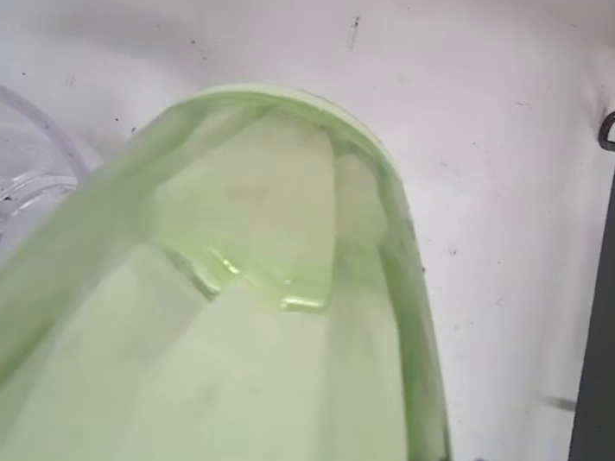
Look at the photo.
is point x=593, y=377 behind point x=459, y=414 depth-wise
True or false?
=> false
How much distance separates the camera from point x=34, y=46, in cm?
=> 24.7cm
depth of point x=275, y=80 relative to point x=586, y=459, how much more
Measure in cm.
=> 4.2cm
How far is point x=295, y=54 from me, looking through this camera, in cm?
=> 24.5cm
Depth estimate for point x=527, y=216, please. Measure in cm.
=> 24.1cm
